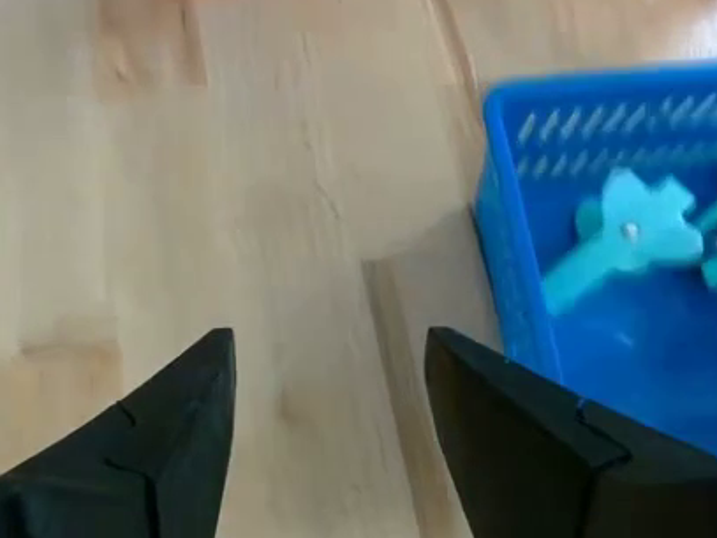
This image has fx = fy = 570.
The camera sees the blue basket @ x=504, y=212 at a depth of 16.0 centimeters.
The camera sees the point at x=346, y=194 at a depth of 21.4 centimeters.
The camera sees the point at x=716, y=448 at a depth of 20.5 centimeters.
